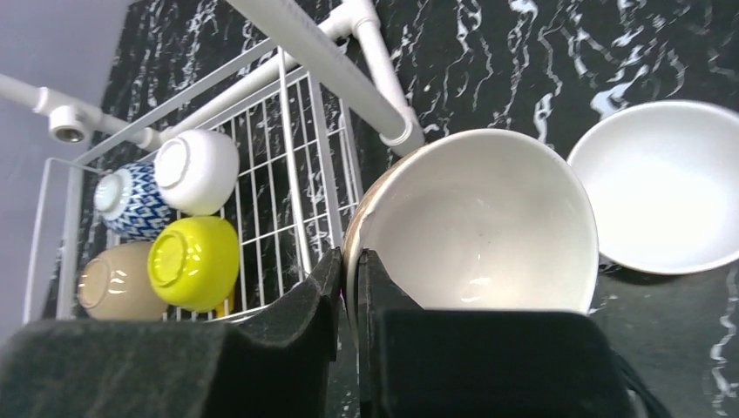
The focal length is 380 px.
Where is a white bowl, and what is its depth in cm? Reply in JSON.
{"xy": [653, 160], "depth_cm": 26.9}
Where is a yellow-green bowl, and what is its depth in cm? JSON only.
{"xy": [193, 256], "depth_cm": 38.8}
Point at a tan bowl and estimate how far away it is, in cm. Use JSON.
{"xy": [116, 295], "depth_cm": 42.4}
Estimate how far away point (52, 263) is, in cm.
71.1
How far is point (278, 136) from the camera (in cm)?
49.6
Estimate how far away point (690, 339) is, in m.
0.265
